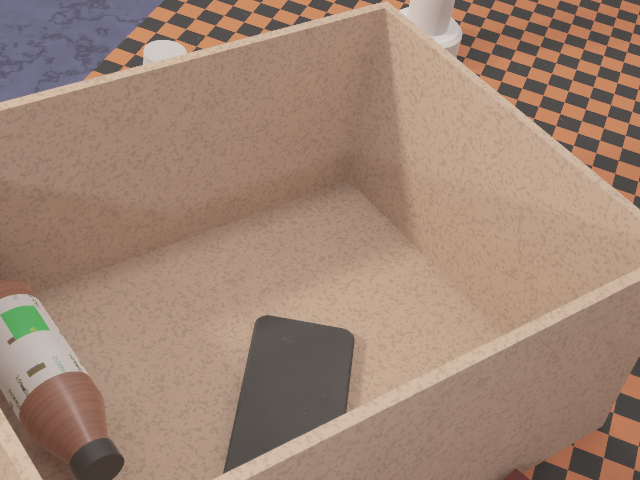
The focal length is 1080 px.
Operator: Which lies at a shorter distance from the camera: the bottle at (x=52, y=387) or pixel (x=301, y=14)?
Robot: the bottle at (x=52, y=387)
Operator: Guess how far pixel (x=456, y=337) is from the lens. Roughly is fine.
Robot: 796 mm
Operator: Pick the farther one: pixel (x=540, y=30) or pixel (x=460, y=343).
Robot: pixel (x=540, y=30)
